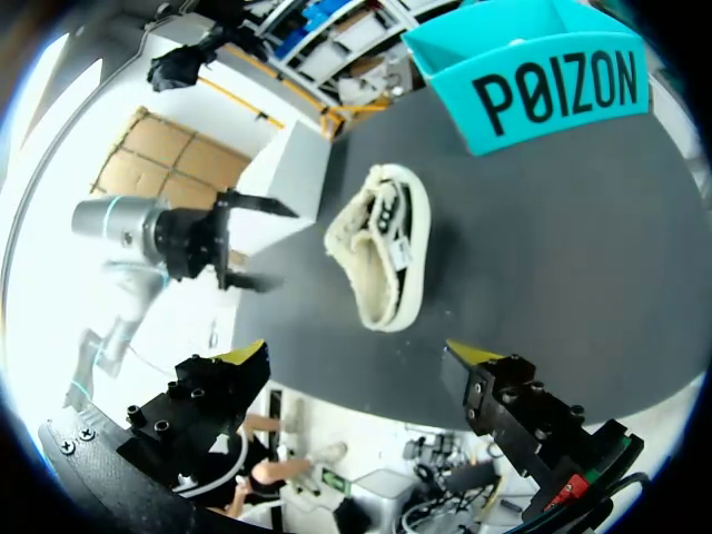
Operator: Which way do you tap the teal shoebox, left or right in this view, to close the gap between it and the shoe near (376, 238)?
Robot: left
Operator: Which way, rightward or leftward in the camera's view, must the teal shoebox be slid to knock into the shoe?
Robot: leftward
